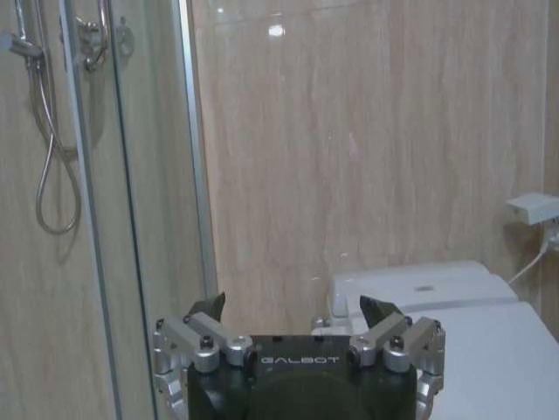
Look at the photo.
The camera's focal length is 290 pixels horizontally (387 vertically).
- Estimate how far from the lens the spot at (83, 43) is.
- Depth: 486 millimeters.
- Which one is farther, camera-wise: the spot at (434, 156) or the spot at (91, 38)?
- That's the spot at (434, 156).
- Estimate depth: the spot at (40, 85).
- Estimated at 897 millimeters.
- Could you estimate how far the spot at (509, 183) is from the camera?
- That's 864 millimeters.
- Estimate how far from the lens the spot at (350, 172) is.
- About 899 millimeters from the camera.
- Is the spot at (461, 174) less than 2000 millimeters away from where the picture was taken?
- Yes
